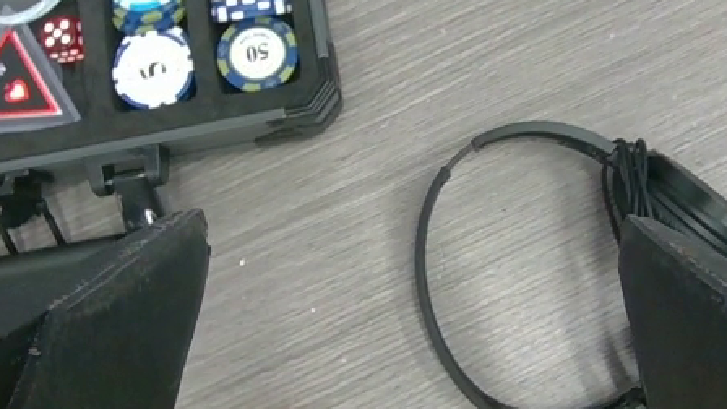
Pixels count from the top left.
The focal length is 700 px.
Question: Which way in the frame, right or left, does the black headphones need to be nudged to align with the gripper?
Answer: Left.

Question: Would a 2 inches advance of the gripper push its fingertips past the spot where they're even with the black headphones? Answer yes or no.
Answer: No.

